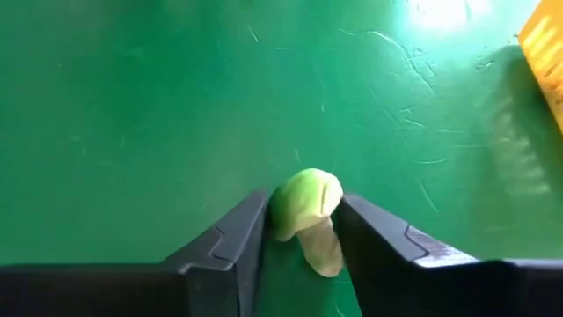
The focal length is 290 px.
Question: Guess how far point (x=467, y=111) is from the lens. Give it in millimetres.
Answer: Looks like 127 millimeters.

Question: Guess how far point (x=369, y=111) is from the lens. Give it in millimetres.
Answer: Looks like 124 millimeters.

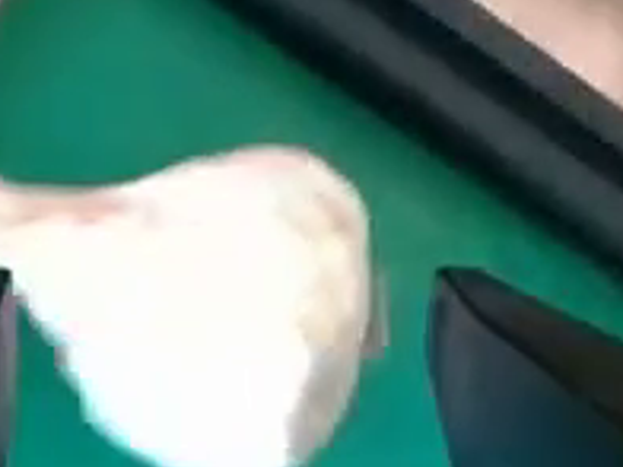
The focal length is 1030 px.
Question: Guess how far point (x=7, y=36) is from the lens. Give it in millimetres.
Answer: Looks like 178 millimeters.

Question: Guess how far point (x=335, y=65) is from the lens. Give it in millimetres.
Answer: Looks like 190 millimeters.

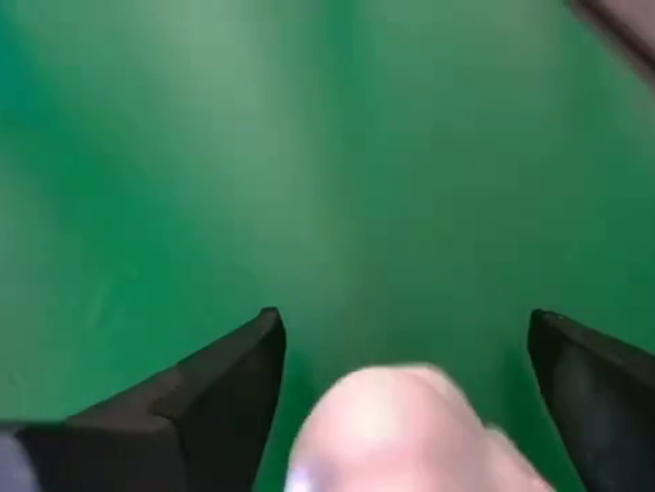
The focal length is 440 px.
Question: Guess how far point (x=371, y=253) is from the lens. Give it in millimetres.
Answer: Looks like 137 millimeters.

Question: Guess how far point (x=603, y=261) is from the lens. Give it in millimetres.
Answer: Looks like 128 millimeters.

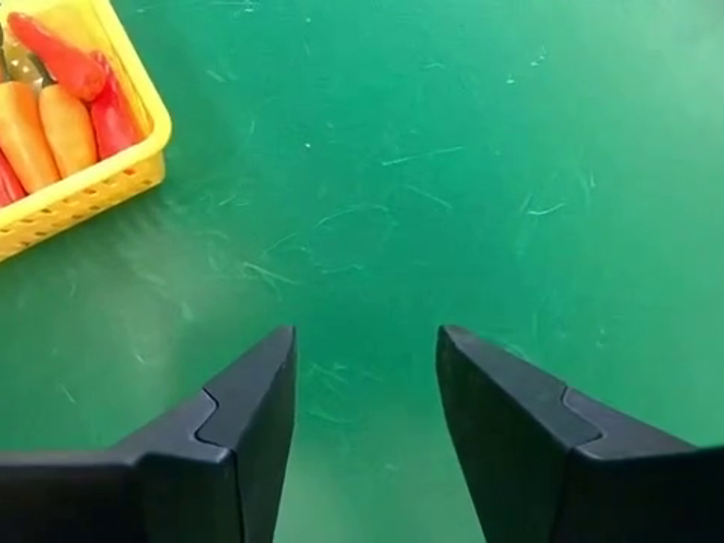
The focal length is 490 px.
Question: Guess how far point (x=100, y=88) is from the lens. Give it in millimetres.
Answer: Looks like 177 millimeters.

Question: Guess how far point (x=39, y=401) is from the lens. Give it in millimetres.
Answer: Looks like 177 millimeters.

